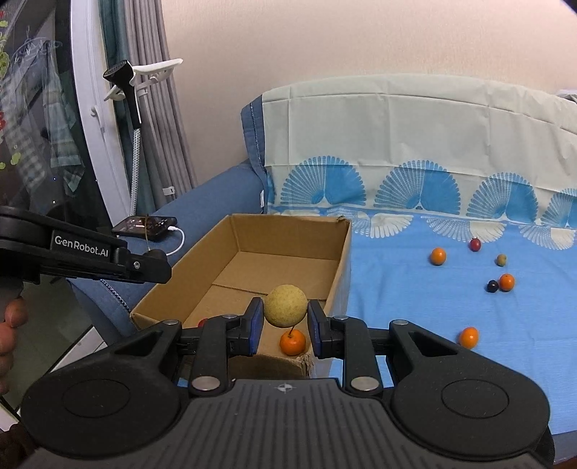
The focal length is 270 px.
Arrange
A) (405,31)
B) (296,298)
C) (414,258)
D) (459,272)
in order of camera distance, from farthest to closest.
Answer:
(405,31) → (414,258) → (459,272) → (296,298)

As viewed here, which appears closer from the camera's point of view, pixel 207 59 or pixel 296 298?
pixel 296 298

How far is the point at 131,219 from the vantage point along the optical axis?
552 mm

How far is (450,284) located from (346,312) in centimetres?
23.3

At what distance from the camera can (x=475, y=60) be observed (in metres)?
0.577

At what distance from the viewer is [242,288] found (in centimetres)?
53.6

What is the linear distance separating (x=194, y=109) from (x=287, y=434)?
125.8cm

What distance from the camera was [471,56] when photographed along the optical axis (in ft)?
1.889

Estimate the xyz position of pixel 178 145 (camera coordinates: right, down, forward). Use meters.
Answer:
(-0.479, -0.430, 1.094)

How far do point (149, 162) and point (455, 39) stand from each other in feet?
3.901

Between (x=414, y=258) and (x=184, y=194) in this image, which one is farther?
(x=184, y=194)

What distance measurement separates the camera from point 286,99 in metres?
0.765

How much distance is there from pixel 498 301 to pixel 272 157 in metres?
0.739

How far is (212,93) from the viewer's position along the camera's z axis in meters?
0.989

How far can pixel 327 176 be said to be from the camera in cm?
79.3

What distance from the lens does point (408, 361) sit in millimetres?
66

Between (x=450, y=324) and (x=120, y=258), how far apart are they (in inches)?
19.08

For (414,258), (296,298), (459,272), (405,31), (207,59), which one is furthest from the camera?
(207,59)

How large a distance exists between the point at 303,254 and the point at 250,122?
49.9 cm

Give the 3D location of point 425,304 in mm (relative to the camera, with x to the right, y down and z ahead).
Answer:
(263, 118, 452)

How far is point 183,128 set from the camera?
1.112m

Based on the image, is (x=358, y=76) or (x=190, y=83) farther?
(x=190, y=83)

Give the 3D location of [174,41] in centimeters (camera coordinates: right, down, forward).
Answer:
(-50.2, -90.0, 89.5)
